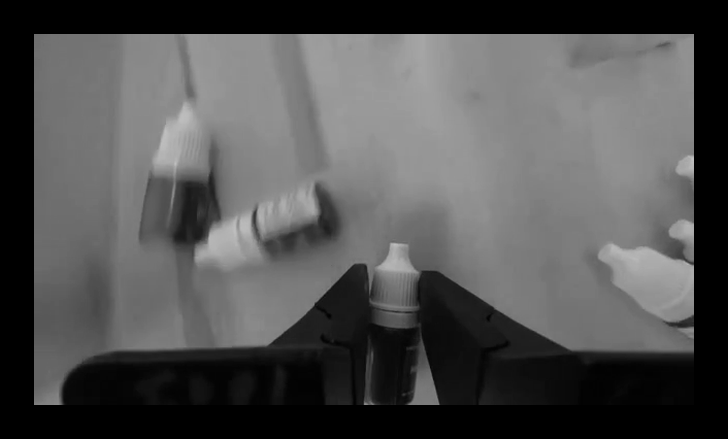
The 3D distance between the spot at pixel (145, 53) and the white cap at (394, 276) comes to 12.2 cm.
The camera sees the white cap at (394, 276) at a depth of 9.6 cm.
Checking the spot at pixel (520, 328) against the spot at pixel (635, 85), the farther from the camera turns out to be the spot at pixel (635, 85).
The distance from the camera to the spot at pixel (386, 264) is 9.9 cm.
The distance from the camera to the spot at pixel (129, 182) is 12.2 cm.
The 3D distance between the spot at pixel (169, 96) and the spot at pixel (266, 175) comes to 4.8 cm.
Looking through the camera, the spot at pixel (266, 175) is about 11.7 cm away.
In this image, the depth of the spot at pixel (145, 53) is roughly 12.3 cm.
